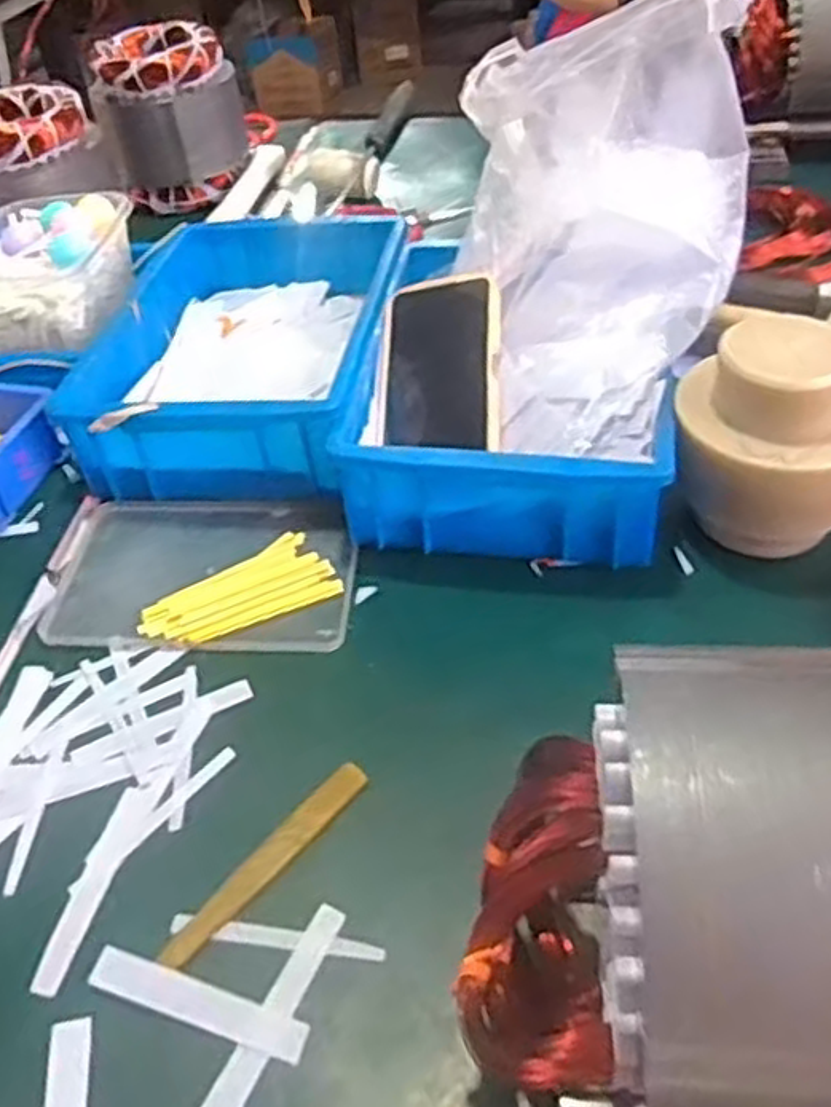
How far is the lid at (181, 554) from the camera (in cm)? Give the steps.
Edges: (54, 579), (352, 583)
Real span: about 18.7 cm
Span in pixels = sqrt((352 - 54)^2 + (583 - 579)^2) = 298 px
Focal length: about 970 px
Distance = focal length * real span / span in pixels = 970 * 18.7 / 298 = 60.9 cm
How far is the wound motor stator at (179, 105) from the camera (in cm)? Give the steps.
Edges: (169, 21), (169, 215)
Real span: about 20.8 cm
Span in pixels = 215 - 21 = 194 px
Distance = focal length * real span / span in pixels = 970 * 20.8 / 194 = 104.0 cm
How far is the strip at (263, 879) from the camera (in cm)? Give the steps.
Edges: (165, 966), (362, 769)
Real span: about 13.0 cm
Span in pixels = sqrt((362 - 165)^2 + (966 - 769)^2) = 279 px
Distance = focal length * real span / span in pixels = 970 * 13.0 / 279 = 45.2 cm
